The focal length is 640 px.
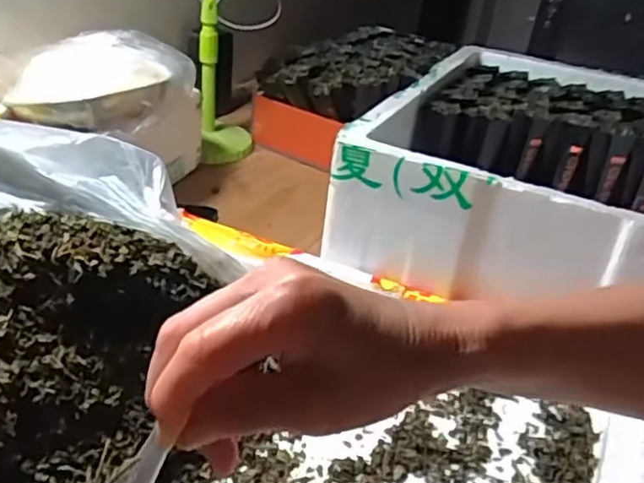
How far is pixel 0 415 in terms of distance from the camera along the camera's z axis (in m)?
0.332

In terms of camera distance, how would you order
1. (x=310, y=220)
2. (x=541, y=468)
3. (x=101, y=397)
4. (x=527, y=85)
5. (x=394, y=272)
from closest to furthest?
1. (x=101, y=397)
2. (x=541, y=468)
3. (x=394, y=272)
4. (x=310, y=220)
5. (x=527, y=85)

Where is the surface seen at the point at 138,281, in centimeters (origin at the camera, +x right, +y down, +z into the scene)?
(-11.9, 2.6, 41.2)

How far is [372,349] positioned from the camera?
0.805ft

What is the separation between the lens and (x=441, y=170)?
516 mm

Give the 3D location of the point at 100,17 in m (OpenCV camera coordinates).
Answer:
(-0.286, -0.289, 0.808)

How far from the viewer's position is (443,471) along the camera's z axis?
438 millimetres

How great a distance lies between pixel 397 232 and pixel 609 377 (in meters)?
0.268

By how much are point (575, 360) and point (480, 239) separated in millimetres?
243

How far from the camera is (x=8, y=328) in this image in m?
0.366

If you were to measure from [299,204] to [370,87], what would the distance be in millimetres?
186

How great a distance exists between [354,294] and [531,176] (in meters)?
0.551

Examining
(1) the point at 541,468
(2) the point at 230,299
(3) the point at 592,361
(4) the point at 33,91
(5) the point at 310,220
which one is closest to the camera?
(2) the point at 230,299

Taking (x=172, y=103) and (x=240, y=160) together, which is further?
(x=240, y=160)

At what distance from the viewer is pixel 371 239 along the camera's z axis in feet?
1.862

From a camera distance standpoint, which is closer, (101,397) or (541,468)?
(101,397)

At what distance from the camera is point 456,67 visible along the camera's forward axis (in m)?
0.846

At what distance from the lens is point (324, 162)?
882 mm

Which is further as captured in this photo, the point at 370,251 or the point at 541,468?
the point at 370,251

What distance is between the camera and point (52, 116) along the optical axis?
0.632 metres

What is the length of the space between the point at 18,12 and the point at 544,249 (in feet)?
2.007

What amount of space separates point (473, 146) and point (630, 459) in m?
0.392

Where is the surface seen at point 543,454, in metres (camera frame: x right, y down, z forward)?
(0.151, 0.146, 0.453)
